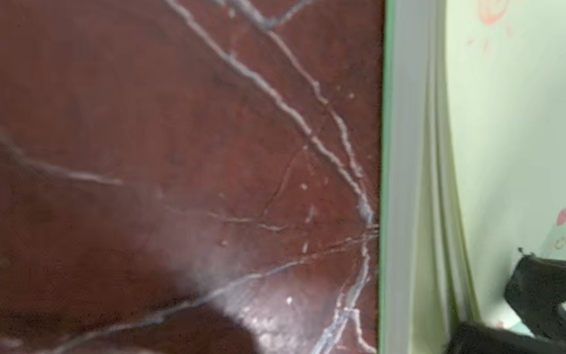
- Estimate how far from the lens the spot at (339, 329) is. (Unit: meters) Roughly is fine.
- 0.11 meters.
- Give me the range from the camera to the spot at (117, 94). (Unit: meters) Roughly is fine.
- 0.08 meters.
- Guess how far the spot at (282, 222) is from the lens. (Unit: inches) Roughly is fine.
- 4 inches.
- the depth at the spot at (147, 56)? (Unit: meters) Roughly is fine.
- 0.08 meters.
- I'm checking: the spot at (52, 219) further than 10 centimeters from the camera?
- Nope.
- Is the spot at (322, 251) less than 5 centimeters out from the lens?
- Nope.
